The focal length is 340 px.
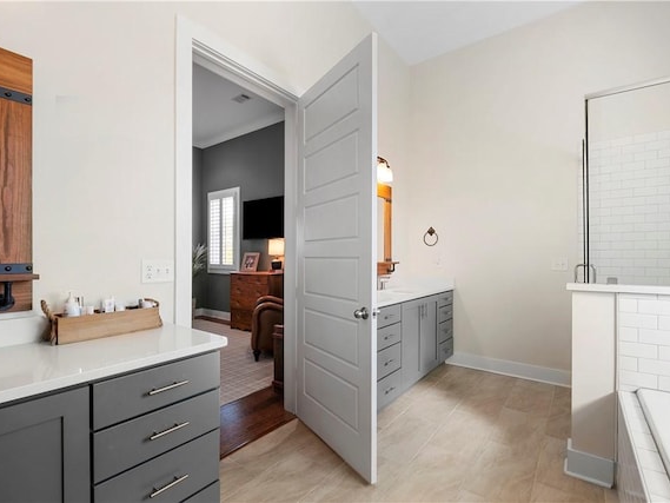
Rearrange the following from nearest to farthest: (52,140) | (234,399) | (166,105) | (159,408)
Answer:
1. (159,408)
2. (52,140)
3. (166,105)
4. (234,399)

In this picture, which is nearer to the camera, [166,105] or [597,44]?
[166,105]

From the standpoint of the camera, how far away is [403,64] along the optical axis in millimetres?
3945

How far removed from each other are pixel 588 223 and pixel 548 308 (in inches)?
45.1

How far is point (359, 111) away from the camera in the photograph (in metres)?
1.85

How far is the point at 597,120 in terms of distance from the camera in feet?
7.59

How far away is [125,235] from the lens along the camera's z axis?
1539 mm

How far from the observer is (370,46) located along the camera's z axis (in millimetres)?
1754

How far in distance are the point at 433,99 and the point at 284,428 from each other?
3.61m

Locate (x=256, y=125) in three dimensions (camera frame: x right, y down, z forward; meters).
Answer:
(-1.29, -2.04, 5.55)

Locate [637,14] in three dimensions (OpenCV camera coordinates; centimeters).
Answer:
(248, -194, 292)

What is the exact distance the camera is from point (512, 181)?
3.42 metres

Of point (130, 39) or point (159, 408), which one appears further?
point (130, 39)

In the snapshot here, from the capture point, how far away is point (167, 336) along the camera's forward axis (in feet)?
4.36

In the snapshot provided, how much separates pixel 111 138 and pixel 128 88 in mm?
256

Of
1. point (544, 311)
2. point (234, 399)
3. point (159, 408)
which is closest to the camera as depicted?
point (159, 408)

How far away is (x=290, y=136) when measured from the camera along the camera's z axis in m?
2.57

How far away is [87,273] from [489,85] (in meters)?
3.83

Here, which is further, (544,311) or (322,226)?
(544,311)

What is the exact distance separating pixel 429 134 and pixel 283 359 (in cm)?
288

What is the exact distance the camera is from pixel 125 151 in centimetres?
154

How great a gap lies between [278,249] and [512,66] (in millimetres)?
3611

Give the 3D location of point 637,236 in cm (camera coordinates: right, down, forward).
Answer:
(195, -10, 229)
